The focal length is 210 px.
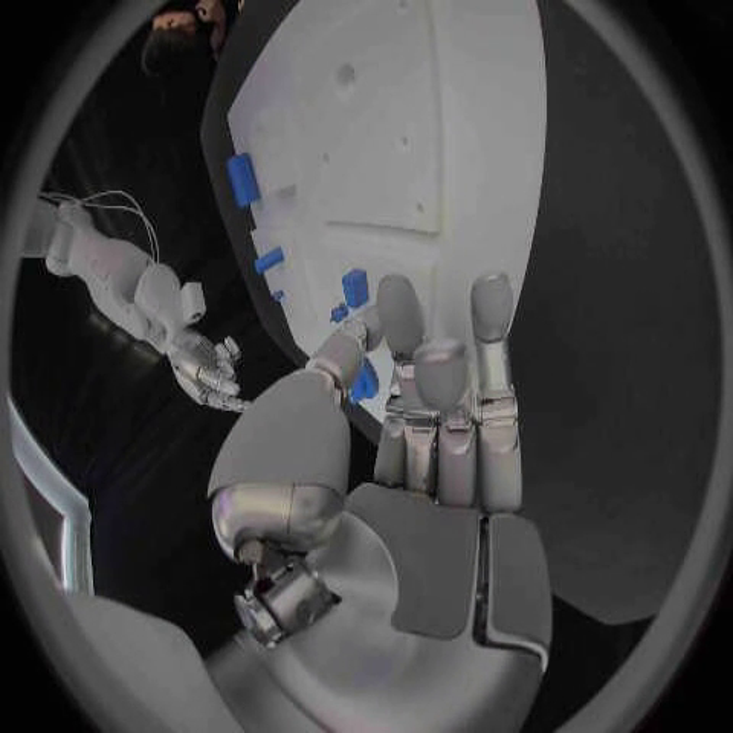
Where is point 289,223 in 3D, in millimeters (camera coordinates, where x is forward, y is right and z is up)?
(211, -95, 138)

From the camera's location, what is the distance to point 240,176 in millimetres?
195

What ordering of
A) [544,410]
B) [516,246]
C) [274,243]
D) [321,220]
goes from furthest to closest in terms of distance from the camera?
[274,243] → [321,220] → [544,410] → [516,246]

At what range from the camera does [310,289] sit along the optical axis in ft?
0.831

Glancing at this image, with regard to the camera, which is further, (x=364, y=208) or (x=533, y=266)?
(x=364, y=208)

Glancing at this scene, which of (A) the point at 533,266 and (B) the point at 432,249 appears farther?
(B) the point at 432,249

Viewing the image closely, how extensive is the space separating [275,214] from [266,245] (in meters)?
0.050

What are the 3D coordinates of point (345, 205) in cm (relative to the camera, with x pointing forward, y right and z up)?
(13.5, -1.8, 9.7)

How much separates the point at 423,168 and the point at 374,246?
64 millimetres

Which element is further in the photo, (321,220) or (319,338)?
(319,338)

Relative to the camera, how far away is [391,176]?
0.099 meters

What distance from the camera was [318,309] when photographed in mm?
268

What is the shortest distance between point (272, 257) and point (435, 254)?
203mm

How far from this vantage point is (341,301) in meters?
0.220

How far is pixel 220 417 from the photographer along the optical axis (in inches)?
32.99

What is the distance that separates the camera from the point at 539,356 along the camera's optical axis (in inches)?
3.89

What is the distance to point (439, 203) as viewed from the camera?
0.093 metres

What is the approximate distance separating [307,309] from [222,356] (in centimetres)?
17.0

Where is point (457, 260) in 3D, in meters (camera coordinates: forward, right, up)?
(0.107, 0.050, 0.050)

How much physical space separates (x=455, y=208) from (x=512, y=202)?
1.20 inches

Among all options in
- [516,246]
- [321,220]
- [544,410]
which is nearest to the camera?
[516,246]

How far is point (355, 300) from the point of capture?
159 millimetres

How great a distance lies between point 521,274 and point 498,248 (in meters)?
0.016
